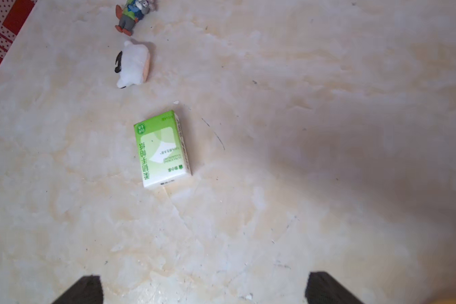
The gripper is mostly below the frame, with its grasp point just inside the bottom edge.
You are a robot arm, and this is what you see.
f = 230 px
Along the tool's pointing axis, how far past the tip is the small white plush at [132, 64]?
About 251mm.
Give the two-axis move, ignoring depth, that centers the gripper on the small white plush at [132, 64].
88mm left and 63mm up to line up with the small white plush at [132, 64].
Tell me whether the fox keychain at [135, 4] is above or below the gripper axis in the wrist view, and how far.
It's 132mm up.
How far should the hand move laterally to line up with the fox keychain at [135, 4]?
Estimate: 94mm left.
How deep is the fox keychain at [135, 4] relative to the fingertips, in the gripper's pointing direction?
319mm.
